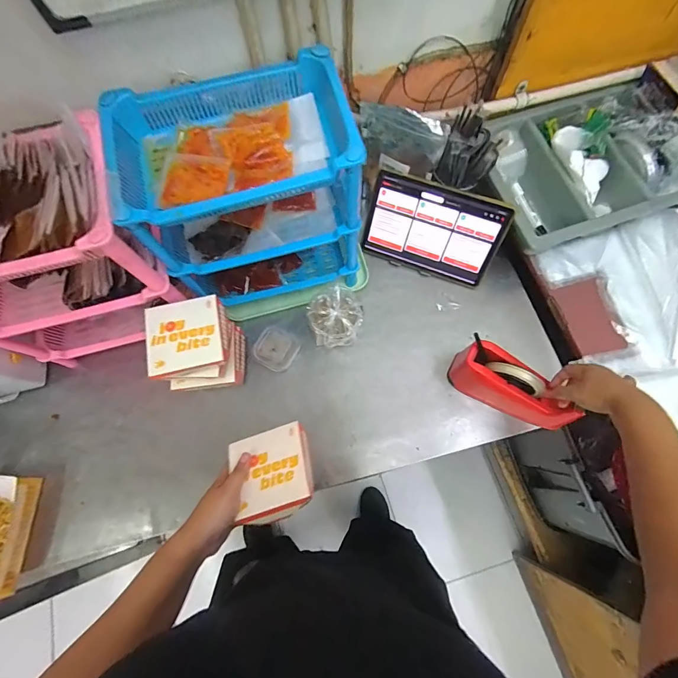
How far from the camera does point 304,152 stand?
49.6 centimetres

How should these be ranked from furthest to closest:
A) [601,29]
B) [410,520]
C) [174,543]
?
[410,520]
[601,29]
[174,543]

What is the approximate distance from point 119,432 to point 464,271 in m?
0.73

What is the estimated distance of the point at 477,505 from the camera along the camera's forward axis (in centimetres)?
129.6

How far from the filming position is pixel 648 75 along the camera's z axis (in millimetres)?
706

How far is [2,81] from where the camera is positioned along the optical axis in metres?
0.68

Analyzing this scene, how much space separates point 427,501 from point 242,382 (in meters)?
0.95

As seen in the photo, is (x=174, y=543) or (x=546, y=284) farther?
(x=546, y=284)

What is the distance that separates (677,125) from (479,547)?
4.215 feet

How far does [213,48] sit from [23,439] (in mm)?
755

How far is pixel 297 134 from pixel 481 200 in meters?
0.34

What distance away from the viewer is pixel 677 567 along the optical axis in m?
0.31

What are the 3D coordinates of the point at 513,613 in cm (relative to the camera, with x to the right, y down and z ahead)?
(56.4, 88.7, 116.6)

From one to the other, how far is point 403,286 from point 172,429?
53.0cm

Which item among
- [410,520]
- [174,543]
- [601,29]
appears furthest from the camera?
[410,520]

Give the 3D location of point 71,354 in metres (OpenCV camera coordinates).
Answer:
(-0.503, 0.029, 0.679)

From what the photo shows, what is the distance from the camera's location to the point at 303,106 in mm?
505

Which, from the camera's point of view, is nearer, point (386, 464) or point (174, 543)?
point (174, 543)

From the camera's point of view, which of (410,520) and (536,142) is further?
(410,520)

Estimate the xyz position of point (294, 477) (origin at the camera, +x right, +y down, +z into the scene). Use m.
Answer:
(-0.057, 0.180, 0.470)

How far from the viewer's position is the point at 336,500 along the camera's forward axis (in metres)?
1.29

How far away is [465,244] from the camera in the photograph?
691 mm

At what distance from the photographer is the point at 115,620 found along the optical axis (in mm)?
368
